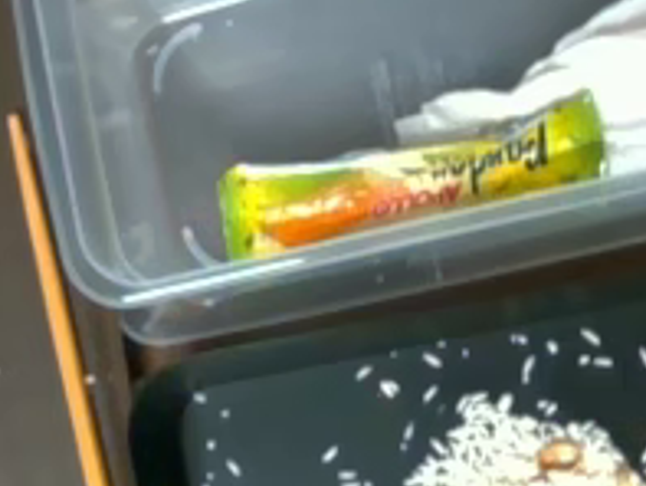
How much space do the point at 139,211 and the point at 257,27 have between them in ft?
0.29

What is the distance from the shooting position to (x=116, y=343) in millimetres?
397

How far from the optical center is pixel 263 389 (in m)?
0.39

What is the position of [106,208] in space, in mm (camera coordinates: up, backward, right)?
(11, -331, -68)

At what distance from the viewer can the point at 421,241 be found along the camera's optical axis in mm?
356

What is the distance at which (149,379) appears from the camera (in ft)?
1.28

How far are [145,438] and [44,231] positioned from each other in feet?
0.29

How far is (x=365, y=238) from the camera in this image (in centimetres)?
35.6

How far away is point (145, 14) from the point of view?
0.40m

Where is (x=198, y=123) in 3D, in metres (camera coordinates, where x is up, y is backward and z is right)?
(0.046, -0.409, -0.048)

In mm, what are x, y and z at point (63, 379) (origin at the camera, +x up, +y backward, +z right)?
(-51, -397, -98)

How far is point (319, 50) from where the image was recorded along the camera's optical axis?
0.41 m

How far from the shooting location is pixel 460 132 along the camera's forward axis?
37.3 centimetres

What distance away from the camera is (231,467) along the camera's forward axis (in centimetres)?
38.7

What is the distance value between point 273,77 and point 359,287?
0.287 feet

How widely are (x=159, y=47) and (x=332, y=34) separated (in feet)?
0.22
